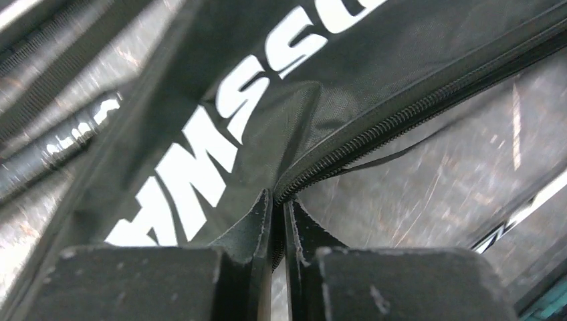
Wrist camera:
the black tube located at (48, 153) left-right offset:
Left: 6 inches
